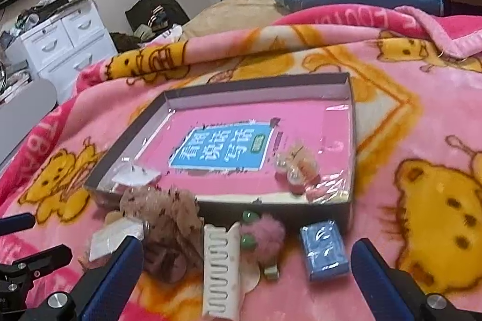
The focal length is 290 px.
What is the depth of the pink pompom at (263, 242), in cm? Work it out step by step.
Actual span ≈ 4.0 cm
Edge pixels: (262, 215), (264, 266)
Apparent span = √((264 − 262)² + (266 − 215)²) = 51 px
Depth = focal length × actual span ÷ apparent span = 290 × 4.0 ÷ 51 = 22.7 cm
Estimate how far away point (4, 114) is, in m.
0.904
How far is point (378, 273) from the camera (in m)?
0.087
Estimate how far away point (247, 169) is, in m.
0.317
